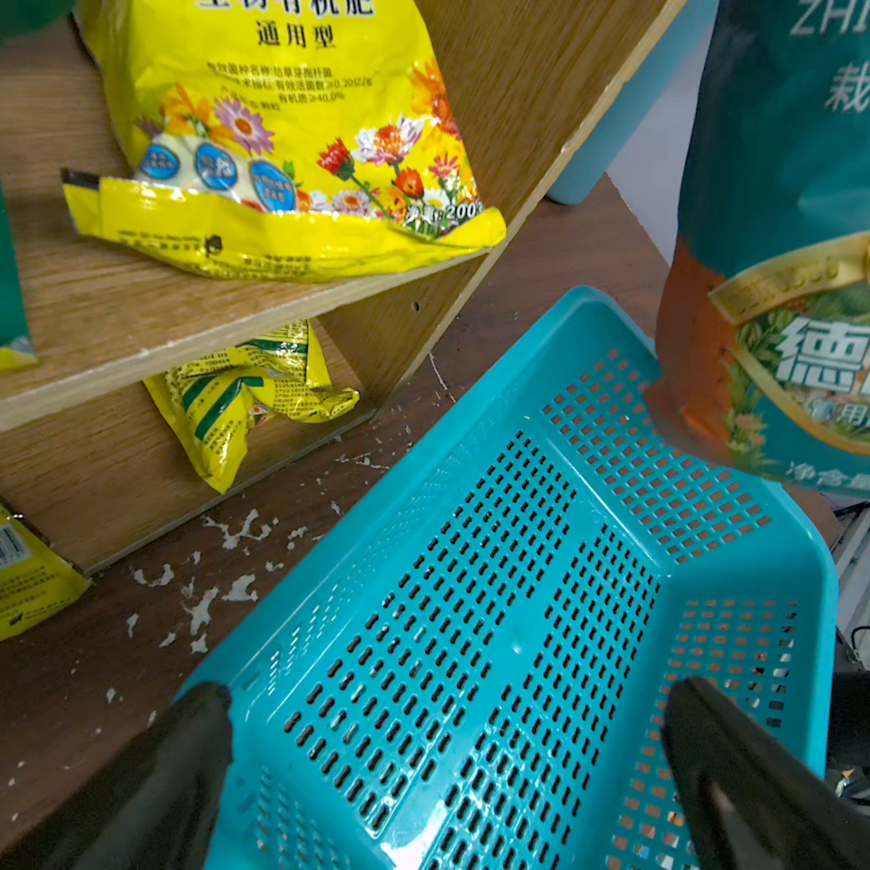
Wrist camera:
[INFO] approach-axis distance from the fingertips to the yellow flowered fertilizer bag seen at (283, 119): 0.090 m
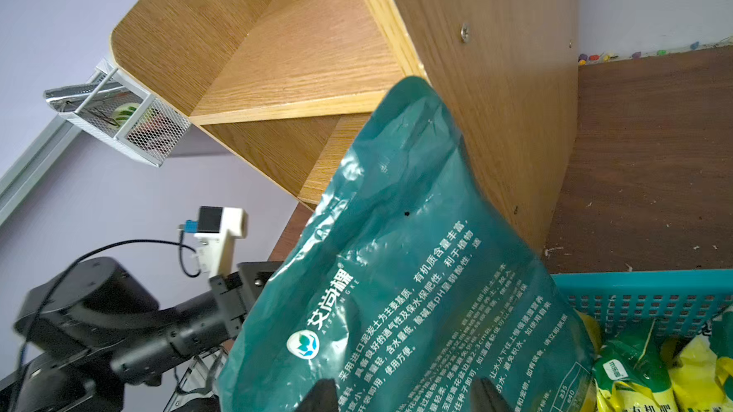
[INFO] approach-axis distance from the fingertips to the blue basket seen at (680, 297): 0.126 m
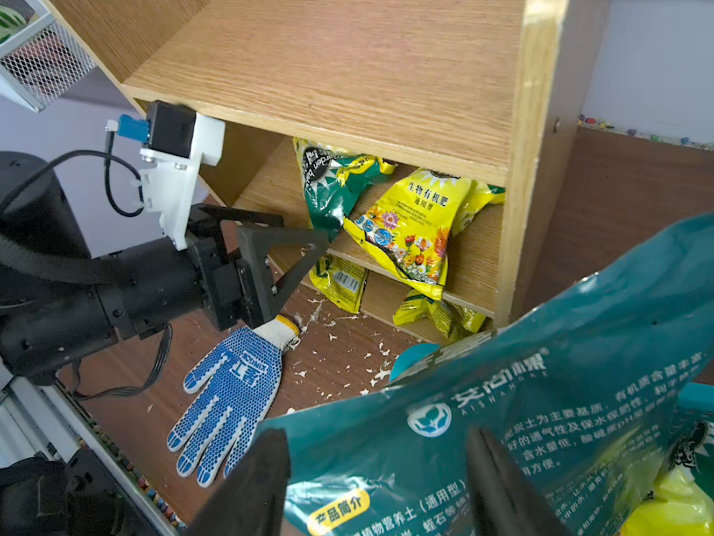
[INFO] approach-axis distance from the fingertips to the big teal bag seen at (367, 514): 0.022 m
